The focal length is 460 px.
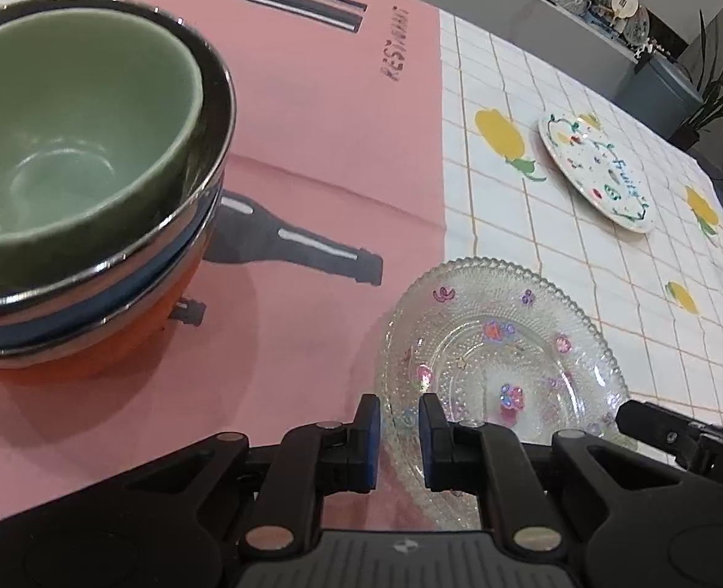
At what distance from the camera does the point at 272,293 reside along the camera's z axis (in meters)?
0.202

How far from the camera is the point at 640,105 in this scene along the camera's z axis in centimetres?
126.5

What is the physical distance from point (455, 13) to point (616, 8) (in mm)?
631

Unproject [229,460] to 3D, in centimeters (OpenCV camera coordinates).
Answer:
(-2.7, 3.4, 8.6)

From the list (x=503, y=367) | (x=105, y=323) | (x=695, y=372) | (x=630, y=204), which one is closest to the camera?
(x=105, y=323)

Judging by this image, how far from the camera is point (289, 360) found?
0.188 m

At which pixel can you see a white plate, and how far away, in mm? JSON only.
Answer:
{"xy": [596, 169], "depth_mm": 378}

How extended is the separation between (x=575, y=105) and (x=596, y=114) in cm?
4.5

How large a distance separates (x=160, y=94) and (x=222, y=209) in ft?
0.299

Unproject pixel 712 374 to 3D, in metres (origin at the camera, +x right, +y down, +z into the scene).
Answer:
(0.298, 0.070, 0.302)

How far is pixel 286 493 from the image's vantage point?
2.90 inches

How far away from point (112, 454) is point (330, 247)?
0.139 m

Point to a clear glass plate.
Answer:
[500, 352]

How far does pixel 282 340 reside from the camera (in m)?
0.192

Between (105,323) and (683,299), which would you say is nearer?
(105,323)

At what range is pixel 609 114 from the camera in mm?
502

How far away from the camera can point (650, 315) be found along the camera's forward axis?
30.2cm

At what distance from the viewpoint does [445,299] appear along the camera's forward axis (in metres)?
0.201

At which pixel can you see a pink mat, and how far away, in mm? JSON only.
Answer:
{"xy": [305, 131], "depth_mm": 264}
